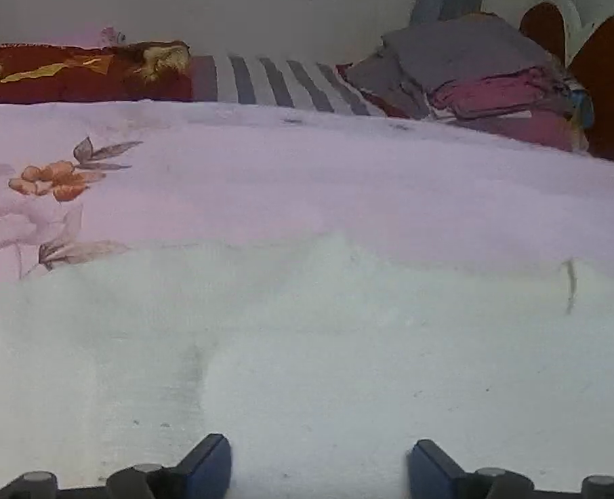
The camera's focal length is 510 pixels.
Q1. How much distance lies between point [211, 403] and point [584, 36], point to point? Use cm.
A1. 173.8 cm

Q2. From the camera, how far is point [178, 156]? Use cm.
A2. 30.8 cm

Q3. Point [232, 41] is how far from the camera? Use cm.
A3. 165.1 cm

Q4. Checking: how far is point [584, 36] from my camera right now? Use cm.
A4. 139.3 cm

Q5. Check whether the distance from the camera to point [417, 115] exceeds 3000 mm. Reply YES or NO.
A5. NO

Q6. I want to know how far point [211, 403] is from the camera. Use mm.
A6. 162 mm

